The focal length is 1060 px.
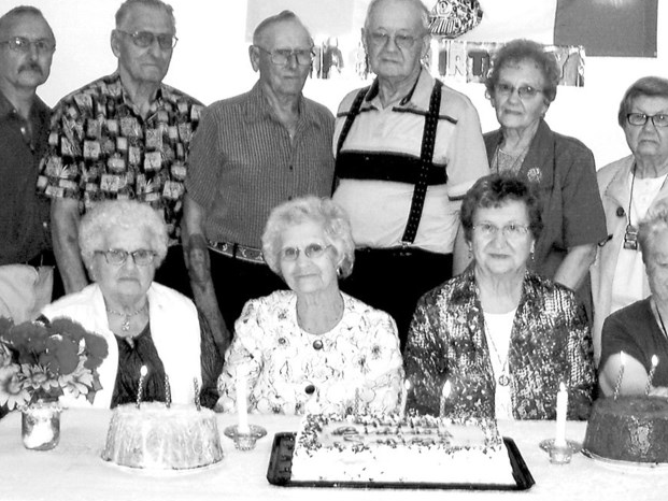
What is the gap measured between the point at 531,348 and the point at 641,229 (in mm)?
476

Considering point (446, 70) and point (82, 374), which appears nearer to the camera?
point (82, 374)

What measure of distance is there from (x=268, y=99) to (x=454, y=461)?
79.0 inches

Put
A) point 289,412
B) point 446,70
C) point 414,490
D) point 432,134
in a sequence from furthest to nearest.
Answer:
1. point 446,70
2. point 432,134
3. point 289,412
4. point 414,490

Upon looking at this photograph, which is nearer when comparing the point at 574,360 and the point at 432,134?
the point at 574,360

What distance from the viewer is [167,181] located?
12.3 ft

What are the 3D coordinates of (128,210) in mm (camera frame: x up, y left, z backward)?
(118, 597, -3126)

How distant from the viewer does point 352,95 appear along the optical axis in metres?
3.85

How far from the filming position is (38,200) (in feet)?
12.9

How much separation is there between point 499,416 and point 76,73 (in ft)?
7.87

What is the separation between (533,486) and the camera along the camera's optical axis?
2026 mm

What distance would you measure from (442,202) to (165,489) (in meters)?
1.82

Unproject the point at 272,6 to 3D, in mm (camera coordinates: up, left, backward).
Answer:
(983, 247, -4288)

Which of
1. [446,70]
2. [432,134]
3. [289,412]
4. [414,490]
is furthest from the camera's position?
[446,70]

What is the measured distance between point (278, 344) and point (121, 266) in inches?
20.6

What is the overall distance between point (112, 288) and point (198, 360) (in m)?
0.32

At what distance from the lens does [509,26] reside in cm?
422

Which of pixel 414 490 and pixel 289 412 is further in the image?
pixel 289 412

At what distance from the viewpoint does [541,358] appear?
9.51 ft

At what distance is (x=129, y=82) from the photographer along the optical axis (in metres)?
3.83

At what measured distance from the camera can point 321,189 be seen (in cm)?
376

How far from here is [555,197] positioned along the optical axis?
3.63 meters

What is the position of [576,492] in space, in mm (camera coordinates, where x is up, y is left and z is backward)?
(-462, -460, -1991)
